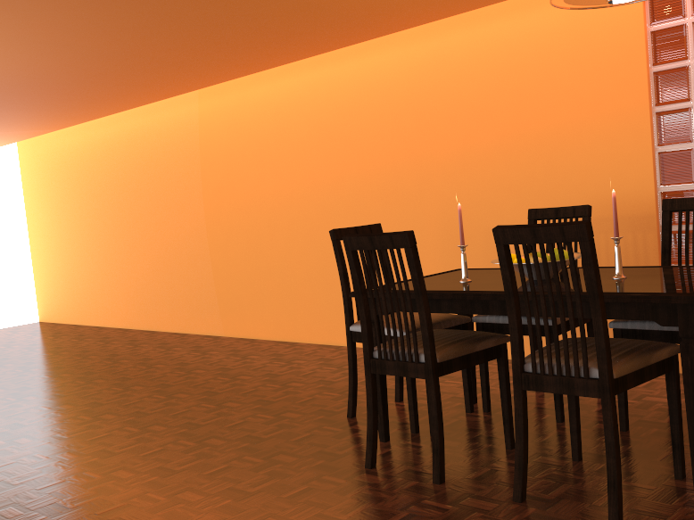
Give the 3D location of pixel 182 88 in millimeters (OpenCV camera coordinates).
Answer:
(-1035, -1076, 4952)

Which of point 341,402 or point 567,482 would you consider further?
point 341,402

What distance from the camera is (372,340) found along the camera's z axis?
2.67 metres

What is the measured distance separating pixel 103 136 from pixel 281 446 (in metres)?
4.47

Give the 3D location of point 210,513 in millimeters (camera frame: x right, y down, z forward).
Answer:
(-417, 776, 2406)

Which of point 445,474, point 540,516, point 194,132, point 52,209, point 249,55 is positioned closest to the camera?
point 540,516

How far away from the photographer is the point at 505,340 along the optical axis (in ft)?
8.92

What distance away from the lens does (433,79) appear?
14.2ft

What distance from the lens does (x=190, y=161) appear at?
5.90m

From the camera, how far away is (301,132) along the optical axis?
506 centimetres

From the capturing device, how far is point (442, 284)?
290 centimetres

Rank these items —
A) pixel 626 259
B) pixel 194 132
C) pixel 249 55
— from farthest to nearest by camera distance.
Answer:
1. pixel 194 132
2. pixel 249 55
3. pixel 626 259

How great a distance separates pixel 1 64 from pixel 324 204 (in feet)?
6.72

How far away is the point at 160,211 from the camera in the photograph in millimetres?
6252

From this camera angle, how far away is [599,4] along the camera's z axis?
264cm

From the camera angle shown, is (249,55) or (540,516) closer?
(540,516)

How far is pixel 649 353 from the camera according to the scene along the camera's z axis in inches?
87.9

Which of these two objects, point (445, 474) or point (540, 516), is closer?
point (540, 516)

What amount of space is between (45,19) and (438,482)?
87.9 inches

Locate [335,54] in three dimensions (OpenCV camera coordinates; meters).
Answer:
(-0.07, -1.24, 4.78)

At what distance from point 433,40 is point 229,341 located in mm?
2575

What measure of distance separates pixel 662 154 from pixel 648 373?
1.62 m

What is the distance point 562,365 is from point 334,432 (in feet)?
4.00
